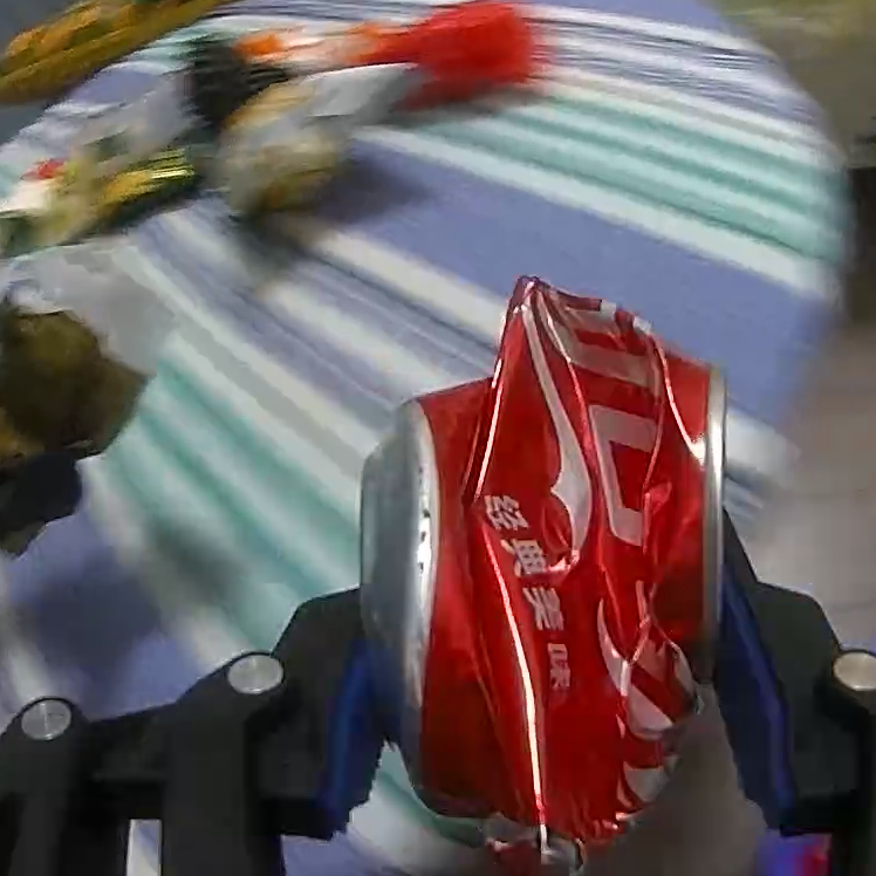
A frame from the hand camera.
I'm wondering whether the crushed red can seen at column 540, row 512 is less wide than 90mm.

yes

